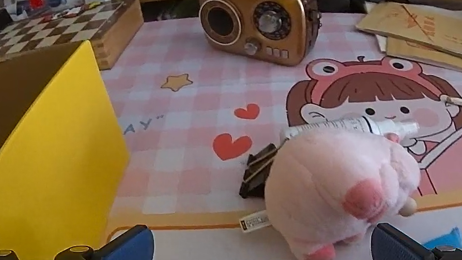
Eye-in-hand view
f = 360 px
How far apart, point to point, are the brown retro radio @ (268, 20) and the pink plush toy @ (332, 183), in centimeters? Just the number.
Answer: 23.4
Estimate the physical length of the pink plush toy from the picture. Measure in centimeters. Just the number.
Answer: 9.8
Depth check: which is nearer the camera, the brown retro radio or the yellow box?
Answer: yellow box
